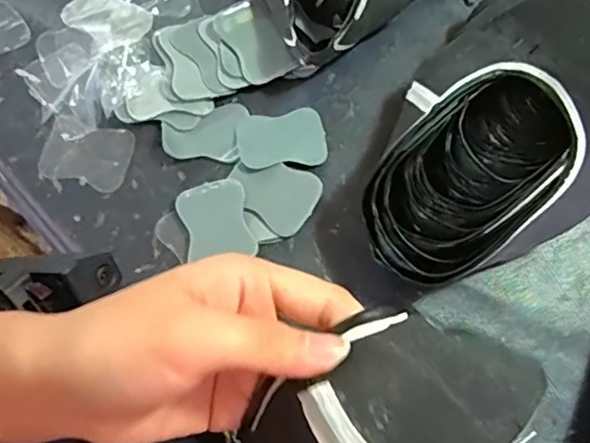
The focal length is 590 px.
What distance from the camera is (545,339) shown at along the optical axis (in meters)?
0.49

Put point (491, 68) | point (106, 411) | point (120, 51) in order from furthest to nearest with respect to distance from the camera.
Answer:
point (120, 51), point (491, 68), point (106, 411)

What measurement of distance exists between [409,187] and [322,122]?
126mm

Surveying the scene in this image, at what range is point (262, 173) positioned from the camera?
1.695 feet

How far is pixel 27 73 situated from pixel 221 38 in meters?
0.18

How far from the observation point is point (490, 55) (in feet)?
1.44

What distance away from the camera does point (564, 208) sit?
1.444 feet

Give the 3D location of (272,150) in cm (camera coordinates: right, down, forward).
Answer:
(-1.9, -6.2, 52.2)

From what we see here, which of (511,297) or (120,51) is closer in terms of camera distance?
(511,297)

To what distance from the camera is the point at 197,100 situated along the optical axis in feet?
1.75

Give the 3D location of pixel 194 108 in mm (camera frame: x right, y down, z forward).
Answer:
(-89, -101, 535)

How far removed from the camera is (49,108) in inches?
21.19

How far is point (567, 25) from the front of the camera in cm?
41.4

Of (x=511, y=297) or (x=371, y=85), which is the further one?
(x=371, y=85)

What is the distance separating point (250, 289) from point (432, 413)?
77 millimetres

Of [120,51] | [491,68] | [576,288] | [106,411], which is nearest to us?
[106,411]

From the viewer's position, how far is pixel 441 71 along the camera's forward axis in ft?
1.54

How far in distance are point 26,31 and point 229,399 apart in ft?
1.56

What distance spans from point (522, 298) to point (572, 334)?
50 mm

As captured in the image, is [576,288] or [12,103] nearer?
[576,288]

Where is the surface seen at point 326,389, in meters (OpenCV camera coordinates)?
(0.011, 0.057, 0.200)

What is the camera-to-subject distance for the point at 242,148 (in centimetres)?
52.5
